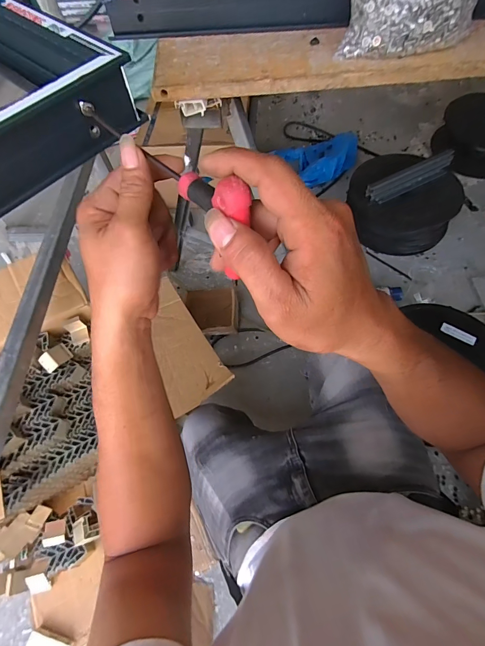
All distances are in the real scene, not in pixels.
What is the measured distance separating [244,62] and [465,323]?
759 mm

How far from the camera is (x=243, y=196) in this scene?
183 millimetres

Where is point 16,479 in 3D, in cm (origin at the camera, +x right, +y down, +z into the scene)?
(-48.8, 33.7, 72.5)

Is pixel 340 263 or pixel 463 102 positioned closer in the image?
pixel 340 263

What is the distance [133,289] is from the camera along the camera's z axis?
236 mm

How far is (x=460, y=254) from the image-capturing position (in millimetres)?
1040

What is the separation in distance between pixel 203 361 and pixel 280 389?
0.841 ft

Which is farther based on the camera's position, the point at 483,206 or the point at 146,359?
the point at 483,206

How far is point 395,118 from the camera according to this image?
129.1 centimetres

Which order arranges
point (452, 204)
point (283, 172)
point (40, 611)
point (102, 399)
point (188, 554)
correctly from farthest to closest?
point (452, 204)
point (40, 611)
point (188, 554)
point (102, 399)
point (283, 172)

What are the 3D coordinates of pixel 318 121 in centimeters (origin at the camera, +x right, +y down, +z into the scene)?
(31.5, -83.5, 139.0)

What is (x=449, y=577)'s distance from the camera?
0.228 meters

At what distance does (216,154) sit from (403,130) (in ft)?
4.590

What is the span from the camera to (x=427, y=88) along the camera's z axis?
4.422 ft

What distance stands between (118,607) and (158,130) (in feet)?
3.717

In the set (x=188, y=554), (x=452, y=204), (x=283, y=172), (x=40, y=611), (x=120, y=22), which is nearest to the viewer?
(x=283, y=172)

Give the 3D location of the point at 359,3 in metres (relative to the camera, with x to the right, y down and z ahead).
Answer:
(0.140, -0.383, 0.403)

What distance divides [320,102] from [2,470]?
164.7cm

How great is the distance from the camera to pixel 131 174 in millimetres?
229

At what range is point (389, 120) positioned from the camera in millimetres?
1300

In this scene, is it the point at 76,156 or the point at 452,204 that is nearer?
the point at 76,156

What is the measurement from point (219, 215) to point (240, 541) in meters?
0.544

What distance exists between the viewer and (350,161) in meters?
1.203
